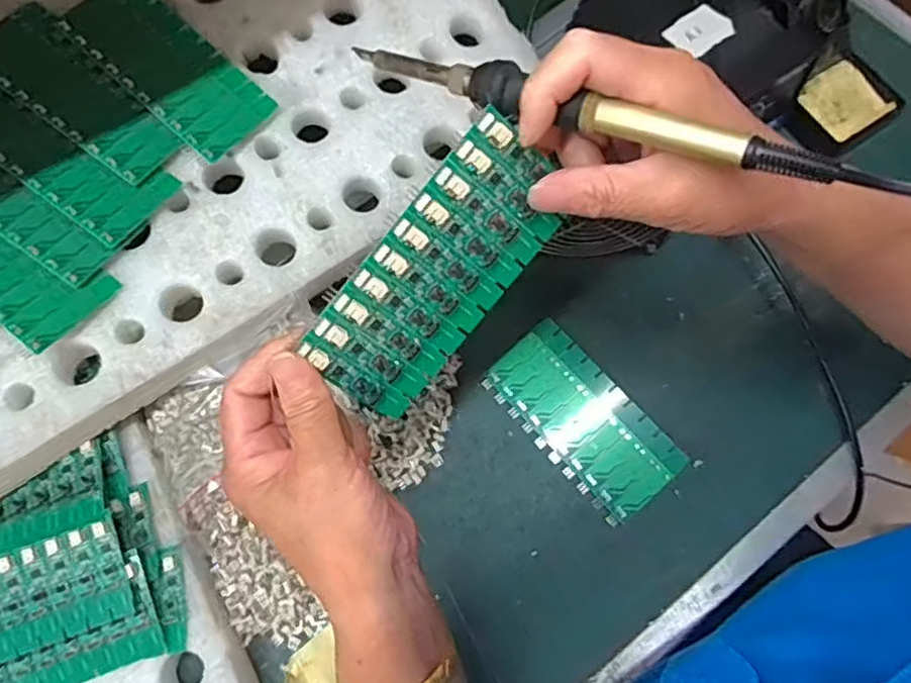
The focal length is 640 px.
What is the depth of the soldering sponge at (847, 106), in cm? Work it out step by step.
Edges: (817, 73), (872, 127)
Physical size ≈ 6.0 cm
Size in the image = √((872 - 817)² + (127 - 73)²) = 77 px
Depth = focal length · physical size / size in the image = 640 · 6.0 / 77 = 49.9 cm
